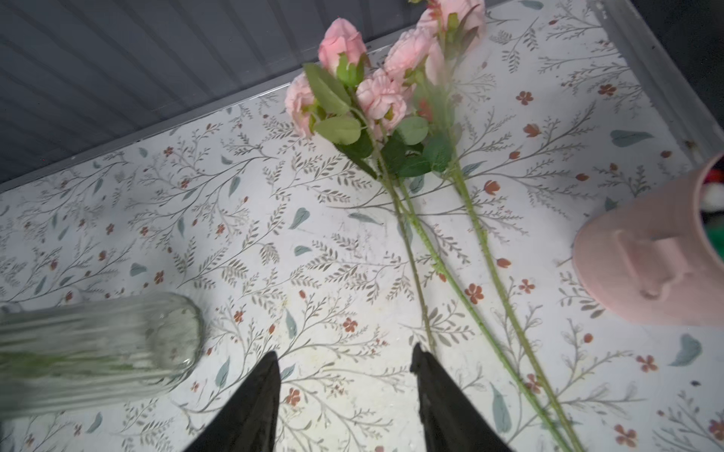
Operator: From the wrist camera view, how far is the stem at pixel (458, 179) from the fingertips, in inches?
Robot: 8.8
Operator: Quick one: lateral offset from the jaws to the pink pen bucket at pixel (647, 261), in inches? Use signs: + is left.
Robot: -6.9
Operator: I need the approach-axis distance from the fingertips to the pink pen bucket. I need it in inches.
Robot: 2.5
